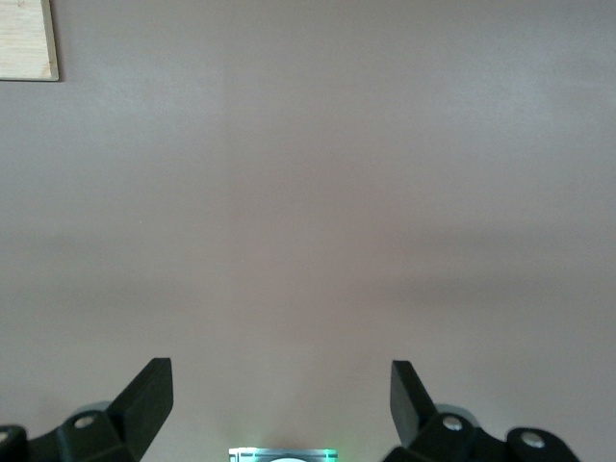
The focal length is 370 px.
Find the distance between the point at (47, 204) and the camera. Answer in inches.
22.4 in

How far away does the point at (488, 115) sit from the point where this was shot? Answer in inches.
21.1 in

What's the distance from my viewpoint to the point at (475, 352)? Answer in inches.
24.6 in

Camera distance of the point at (97, 235)? Answer in inches.
22.8 in

What's the z-distance of the point at (395, 53) from the camera? Answer in inches.
20.3 in

Estimate the distance between the camera and the point at (411, 325). Answer in inches.
24.2 in

Need depth of the point at (70, 139) from the camera. Answer in inches.
21.5 in

